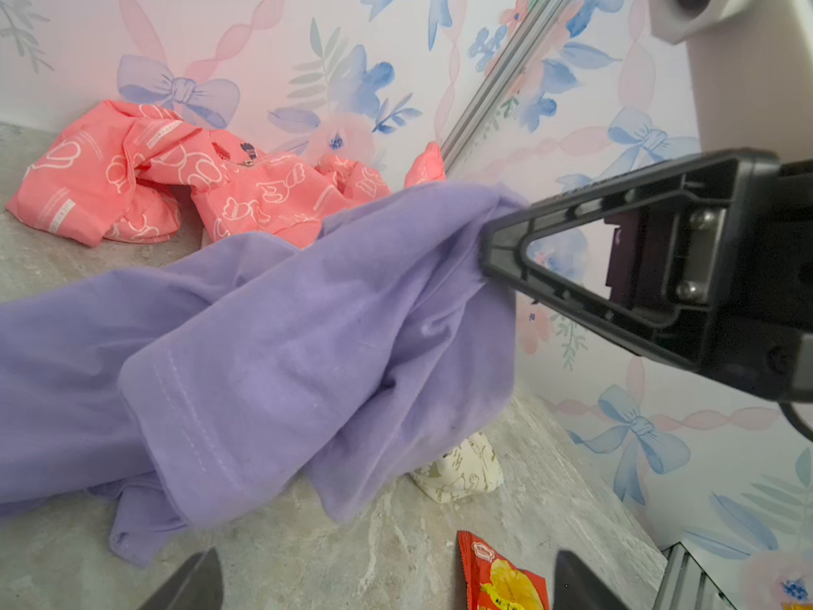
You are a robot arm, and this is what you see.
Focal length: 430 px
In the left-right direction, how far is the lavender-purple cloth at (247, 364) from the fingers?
Left: 0.042 metres.
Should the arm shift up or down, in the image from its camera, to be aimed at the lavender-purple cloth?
Up.
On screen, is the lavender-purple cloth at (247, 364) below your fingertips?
No.
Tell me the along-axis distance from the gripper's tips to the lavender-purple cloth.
Approximately 0.056 metres.
